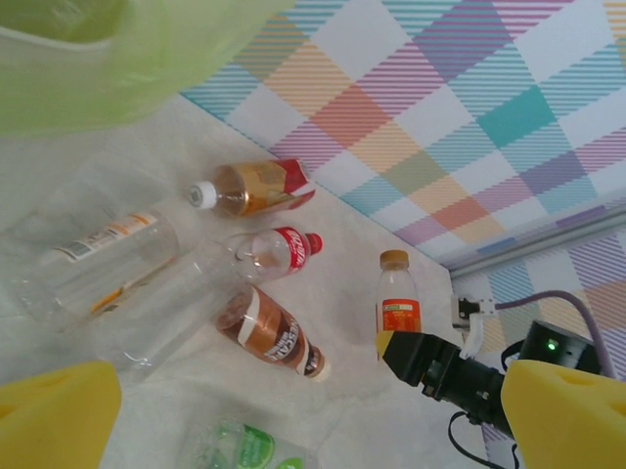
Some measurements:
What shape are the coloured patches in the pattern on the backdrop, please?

The coloured patches are squares, tilted so that they look like diamonds.

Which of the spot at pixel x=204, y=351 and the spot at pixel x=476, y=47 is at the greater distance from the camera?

the spot at pixel x=476, y=47

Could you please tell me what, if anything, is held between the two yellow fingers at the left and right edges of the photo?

Nothing, they're empty.

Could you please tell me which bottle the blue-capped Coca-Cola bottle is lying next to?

The Coca-Cola bottle's cap is red, not blue.

